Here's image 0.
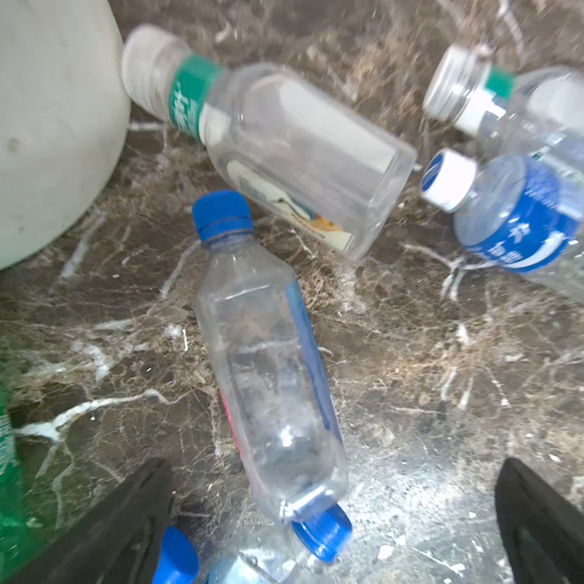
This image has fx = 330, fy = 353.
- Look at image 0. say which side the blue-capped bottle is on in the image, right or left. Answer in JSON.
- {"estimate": "right"}
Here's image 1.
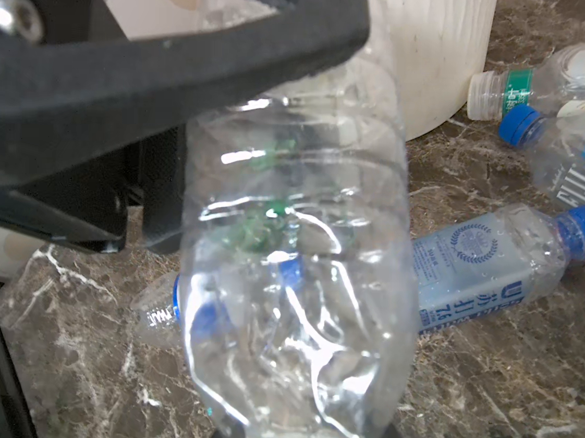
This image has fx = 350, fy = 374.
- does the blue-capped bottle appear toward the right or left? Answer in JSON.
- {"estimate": "right"}
